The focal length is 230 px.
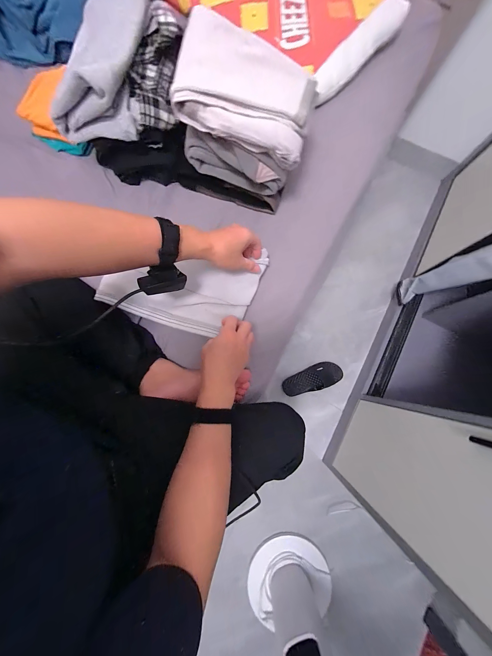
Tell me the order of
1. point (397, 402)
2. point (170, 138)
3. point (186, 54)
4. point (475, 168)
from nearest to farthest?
point (186, 54)
point (170, 138)
point (397, 402)
point (475, 168)

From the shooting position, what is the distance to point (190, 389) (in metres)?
0.448

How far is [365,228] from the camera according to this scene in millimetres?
1045

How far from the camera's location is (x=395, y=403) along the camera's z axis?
0.662 metres

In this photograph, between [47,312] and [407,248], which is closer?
[47,312]

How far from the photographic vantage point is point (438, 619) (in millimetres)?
738

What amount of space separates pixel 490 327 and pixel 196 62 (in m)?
0.943

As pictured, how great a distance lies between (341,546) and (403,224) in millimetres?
1383

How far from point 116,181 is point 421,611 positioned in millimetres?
1655

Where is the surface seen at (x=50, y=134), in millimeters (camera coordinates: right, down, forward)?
(-452, -448, 527)

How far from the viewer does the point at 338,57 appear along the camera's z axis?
552mm

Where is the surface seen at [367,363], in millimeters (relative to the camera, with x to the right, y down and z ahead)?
(499, 145, 931)

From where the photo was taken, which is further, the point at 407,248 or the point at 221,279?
the point at 407,248

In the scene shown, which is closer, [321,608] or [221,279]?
[221,279]

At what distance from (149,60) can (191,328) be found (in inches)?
20.38

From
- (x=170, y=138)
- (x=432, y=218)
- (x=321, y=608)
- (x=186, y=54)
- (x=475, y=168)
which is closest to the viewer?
(x=186, y=54)

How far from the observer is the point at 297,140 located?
400 millimetres

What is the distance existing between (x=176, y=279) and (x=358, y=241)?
972 mm

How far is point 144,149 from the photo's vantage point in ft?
1.540

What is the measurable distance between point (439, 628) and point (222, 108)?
4.967 ft

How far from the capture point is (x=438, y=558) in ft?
1.269

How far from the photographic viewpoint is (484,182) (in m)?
0.935

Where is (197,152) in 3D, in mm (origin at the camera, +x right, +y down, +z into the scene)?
(-97, -350, 452)
